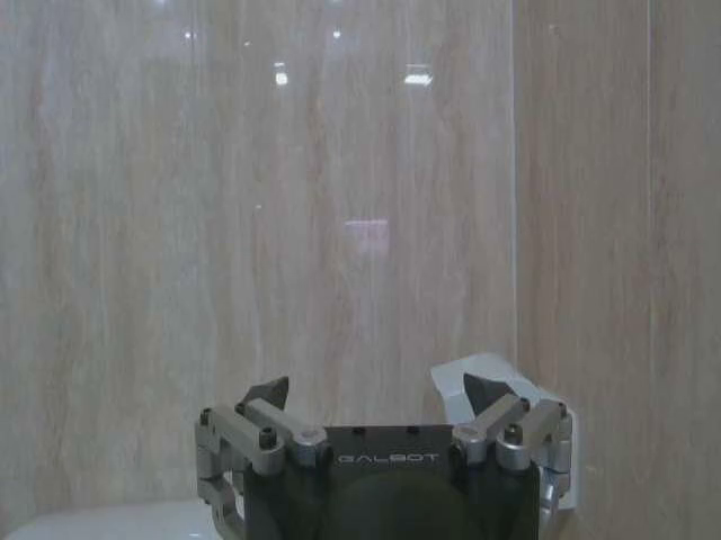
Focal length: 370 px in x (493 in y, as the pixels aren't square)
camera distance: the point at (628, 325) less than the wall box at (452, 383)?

yes

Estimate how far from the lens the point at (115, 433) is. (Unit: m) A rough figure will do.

0.52 metres from the camera.

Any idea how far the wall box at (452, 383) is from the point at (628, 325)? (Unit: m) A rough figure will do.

I get 0.18 metres.

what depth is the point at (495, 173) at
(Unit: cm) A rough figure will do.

About 54 centimetres from the camera.

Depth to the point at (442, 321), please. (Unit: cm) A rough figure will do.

It's about 53 centimetres away.

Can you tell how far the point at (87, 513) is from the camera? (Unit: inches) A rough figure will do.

Around 19 inches.

